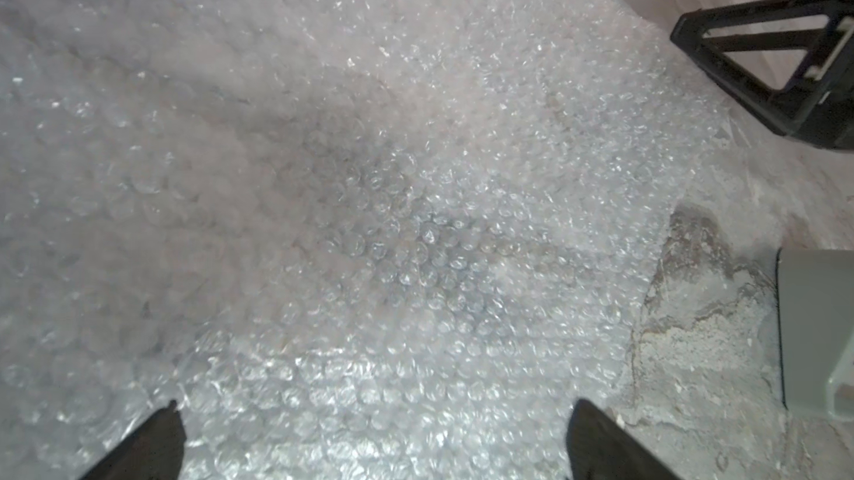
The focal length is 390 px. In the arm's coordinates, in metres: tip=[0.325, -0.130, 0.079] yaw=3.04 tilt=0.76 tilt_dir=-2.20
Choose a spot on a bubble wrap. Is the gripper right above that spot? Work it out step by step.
Bubble wrap: pixel (276, 166)
Going straight down, the gripper lands at: (304, 361)
Error right in the image ~ -0.014 m
Error up in the image ~ 0.071 m
Image right, in the arm's axes = (cos(yaw), sin(yaw)) = (cos(3.04), sin(3.04)) = (-0.995, 0.101)
Image up, in the arm's axes = (-sin(yaw), cos(yaw)) = (-0.101, -0.995)
Move = error right * image right + error up * image up = -0.014 * (-0.995, 0.101) + 0.071 * (-0.101, -0.995) = (0.007, -0.072) m
Target = tip + move = (0.325, -0.130) + (0.007, -0.072) = (0.332, -0.202) m
Distance to move = sqrt(0.007**2 + (-0.072)**2) = 0.072 m
Lined up (within 0.02 m)? 0.072 >= 0.02, so no
